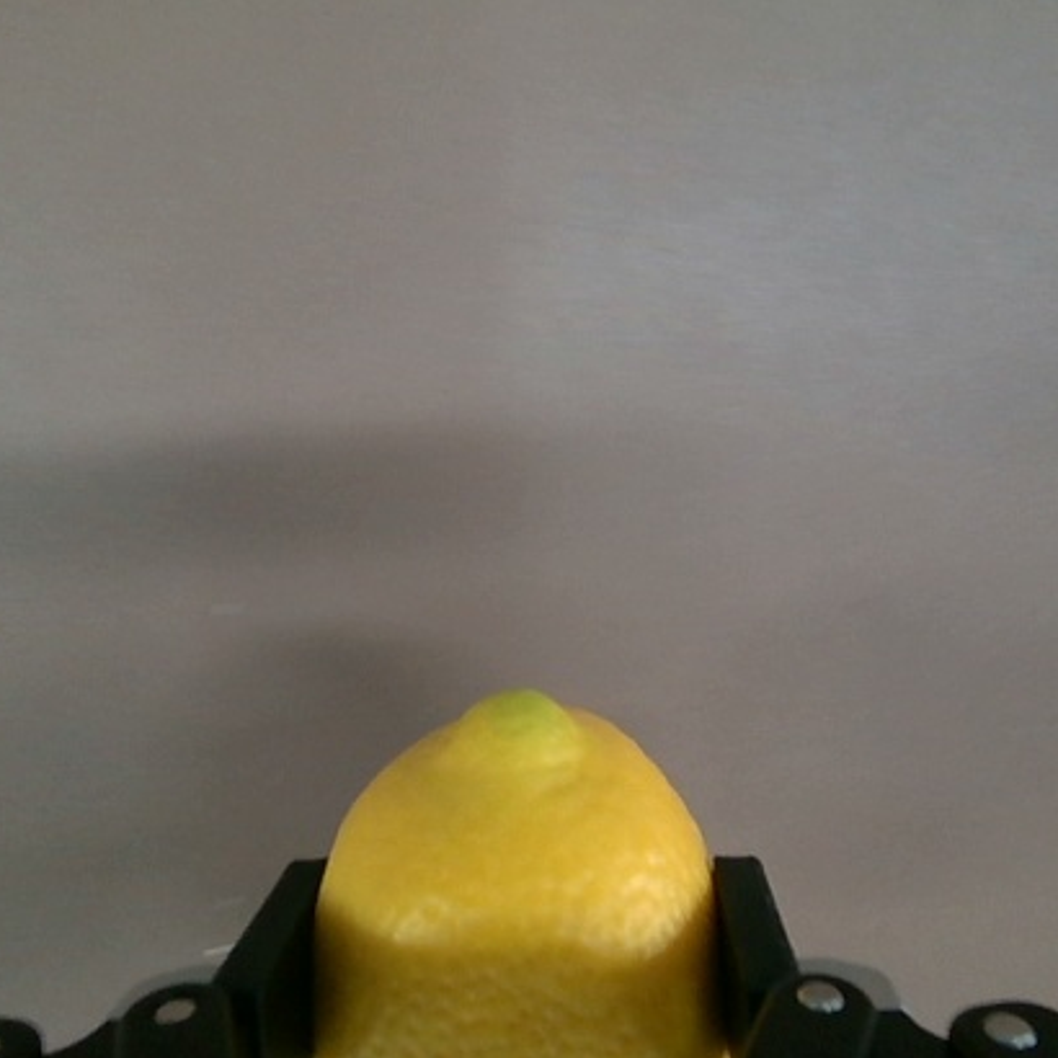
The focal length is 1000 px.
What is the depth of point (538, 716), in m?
0.146
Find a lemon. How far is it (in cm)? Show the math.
Pixel: (517, 914)
Edges: (316, 922), (713, 922)
Span in pixels = 713 - 316 = 397 px
True span ~ 5.4 cm
Distance from the camera = focal length * true span / span in pixels = 1000 * 5.4 / 397 = 13.6 cm
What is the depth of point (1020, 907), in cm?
27.9
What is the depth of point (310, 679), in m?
0.260
